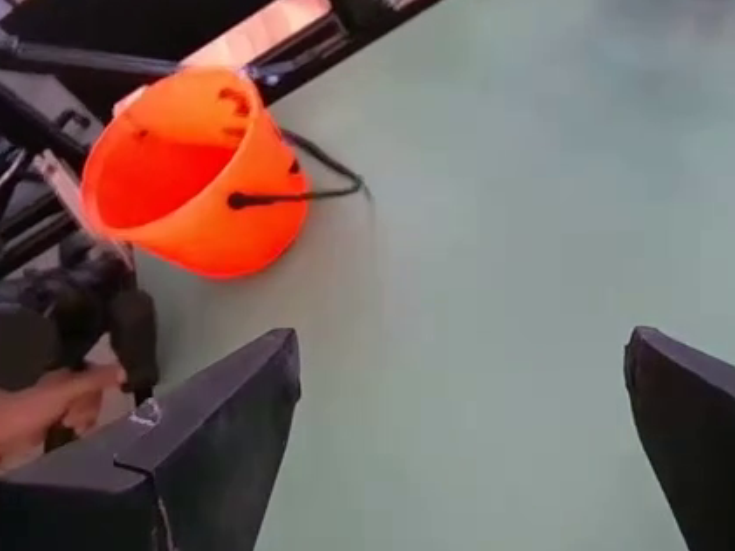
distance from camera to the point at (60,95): 631 mm
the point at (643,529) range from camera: 345 mm
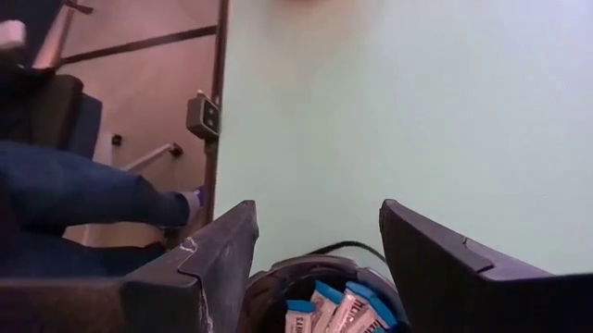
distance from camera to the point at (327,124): 411 mm
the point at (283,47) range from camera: 474 mm
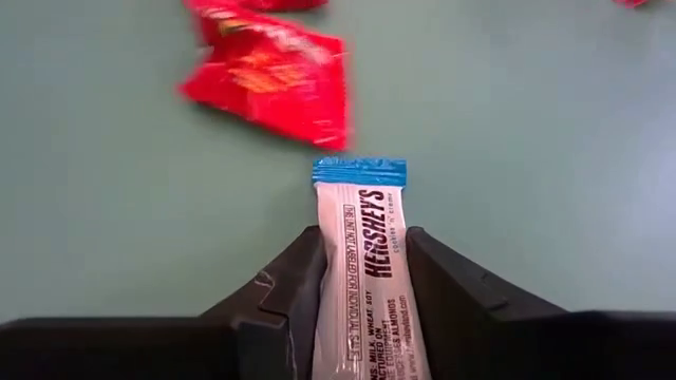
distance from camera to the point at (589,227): 141 mm
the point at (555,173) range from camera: 155 mm
